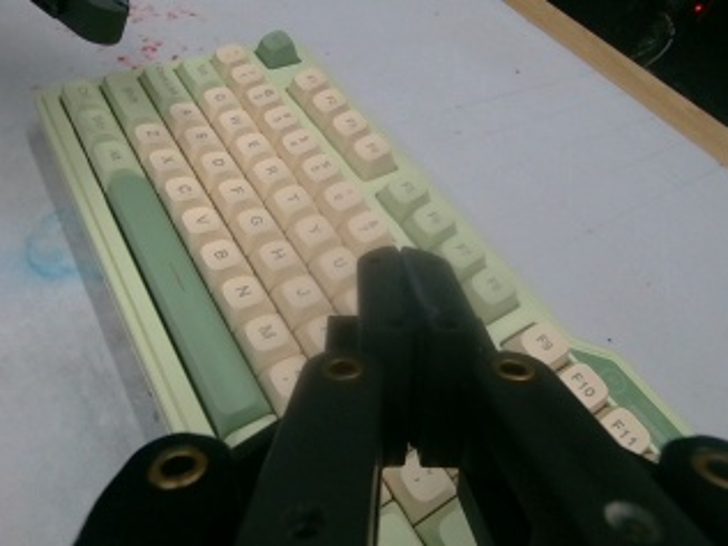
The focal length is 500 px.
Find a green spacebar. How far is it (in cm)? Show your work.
Pixel: (231, 397)
Opposite edges: (159, 313), (203, 289)
Size in pixels = sqrt((203 - 159)^2 + (313 - 289)^2) = 50 px
True size: about 1.7 cm
Distance from the camera = focal length * true size / size in pixels = 500 * 1.7 / 50 = 17.0 cm
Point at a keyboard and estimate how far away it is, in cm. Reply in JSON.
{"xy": [243, 180], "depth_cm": 21.3}
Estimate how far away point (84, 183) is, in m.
0.21
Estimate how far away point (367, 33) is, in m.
0.37
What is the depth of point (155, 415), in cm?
17.7
